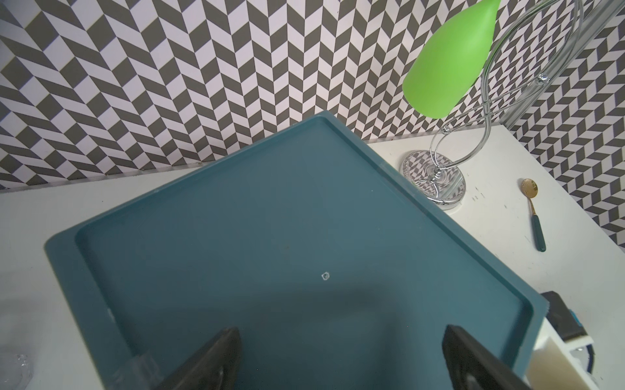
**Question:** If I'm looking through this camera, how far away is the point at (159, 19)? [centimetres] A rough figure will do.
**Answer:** 26 centimetres

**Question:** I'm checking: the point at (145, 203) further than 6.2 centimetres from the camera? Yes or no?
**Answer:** Yes

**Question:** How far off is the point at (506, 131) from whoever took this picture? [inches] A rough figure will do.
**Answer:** 25 inches

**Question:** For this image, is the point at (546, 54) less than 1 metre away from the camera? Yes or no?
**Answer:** Yes

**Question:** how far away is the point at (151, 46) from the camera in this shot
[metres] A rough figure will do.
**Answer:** 0.28 metres

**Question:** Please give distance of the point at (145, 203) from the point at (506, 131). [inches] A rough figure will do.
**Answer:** 33 inches

